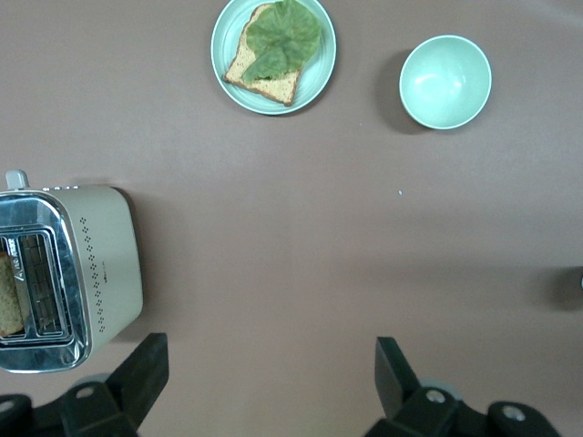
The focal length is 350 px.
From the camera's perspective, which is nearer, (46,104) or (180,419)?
(46,104)

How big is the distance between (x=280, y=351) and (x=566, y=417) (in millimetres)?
535

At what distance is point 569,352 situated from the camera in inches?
24.56

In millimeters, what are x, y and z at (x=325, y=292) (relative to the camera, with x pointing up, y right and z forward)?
(-125, 56, 631)

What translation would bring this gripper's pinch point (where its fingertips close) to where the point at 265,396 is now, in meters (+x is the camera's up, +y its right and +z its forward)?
(-0.268, -0.044, 0.502)

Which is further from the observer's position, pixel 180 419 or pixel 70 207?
pixel 180 419

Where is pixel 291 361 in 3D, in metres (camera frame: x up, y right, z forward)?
(-0.259, -0.004, 0.654)

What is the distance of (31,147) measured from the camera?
2.034ft

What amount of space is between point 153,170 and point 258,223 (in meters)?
0.205

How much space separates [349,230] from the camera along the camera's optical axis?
0.613 m

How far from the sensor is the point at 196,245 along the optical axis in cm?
63.1

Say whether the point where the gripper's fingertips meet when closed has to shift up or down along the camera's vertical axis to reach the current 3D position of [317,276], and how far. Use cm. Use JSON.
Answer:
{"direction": "down", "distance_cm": 3.3}

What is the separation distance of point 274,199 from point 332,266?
0.509ft

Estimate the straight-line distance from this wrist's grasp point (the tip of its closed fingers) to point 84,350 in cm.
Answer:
45.3

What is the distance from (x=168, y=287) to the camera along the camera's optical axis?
2.116ft

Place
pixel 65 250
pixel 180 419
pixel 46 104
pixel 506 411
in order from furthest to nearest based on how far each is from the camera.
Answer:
1. pixel 180 419
2. pixel 46 104
3. pixel 65 250
4. pixel 506 411

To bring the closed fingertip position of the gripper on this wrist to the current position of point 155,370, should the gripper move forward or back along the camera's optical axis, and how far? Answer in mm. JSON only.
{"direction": "back", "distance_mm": 26}

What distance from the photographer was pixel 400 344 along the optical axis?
0.637 meters

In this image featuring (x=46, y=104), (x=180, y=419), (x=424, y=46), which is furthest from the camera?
(x=180, y=419)

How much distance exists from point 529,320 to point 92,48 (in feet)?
2.922

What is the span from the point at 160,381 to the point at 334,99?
528 mm

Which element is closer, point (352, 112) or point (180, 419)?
point (352, 112)

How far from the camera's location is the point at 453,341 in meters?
0.632

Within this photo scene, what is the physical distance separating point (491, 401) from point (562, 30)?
639mm

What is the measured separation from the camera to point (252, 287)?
637mm

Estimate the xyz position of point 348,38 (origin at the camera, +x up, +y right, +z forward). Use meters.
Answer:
(0.298, 0.087, 0.568)

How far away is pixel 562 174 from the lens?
58.0 centimetres
